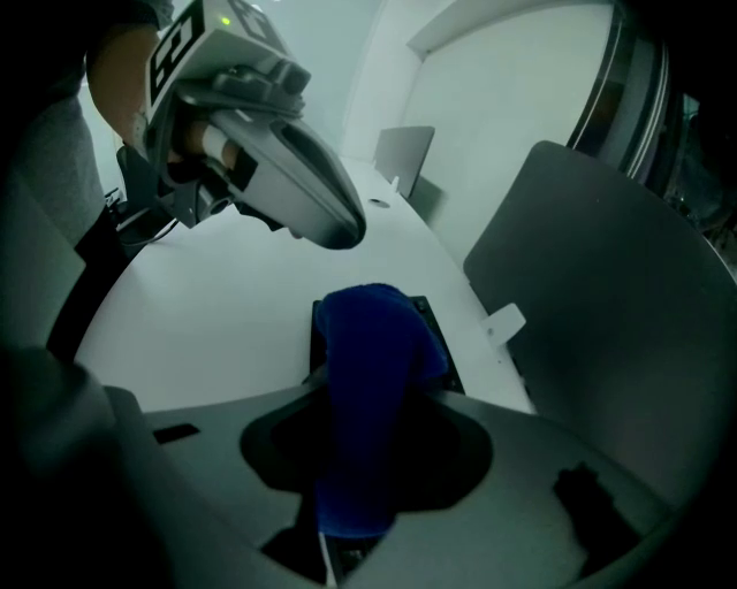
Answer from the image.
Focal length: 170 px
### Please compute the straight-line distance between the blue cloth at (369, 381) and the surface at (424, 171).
892 millimetres

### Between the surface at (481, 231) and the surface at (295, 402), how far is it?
561 millimetres

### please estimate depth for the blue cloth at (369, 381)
75 millimetres

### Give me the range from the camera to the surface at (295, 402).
61 millimetres

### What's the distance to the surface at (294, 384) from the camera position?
132 millimetres

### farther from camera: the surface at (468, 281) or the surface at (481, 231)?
the surface at (481, 231)

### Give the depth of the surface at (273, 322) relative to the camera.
167 millimetres

